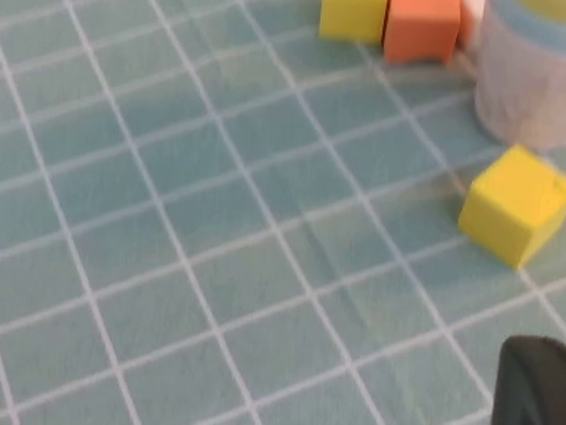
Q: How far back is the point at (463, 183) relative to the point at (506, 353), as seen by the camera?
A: 34.9 centimeters.
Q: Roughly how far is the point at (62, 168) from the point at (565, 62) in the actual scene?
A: 25.1 centimeters.
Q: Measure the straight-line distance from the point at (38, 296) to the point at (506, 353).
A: 33.8 centimeters.
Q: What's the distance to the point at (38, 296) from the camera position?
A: 42.0 centimeters.
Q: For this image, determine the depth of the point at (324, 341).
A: 41.0 centimeters.
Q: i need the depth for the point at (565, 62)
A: 39.8 centimeters.
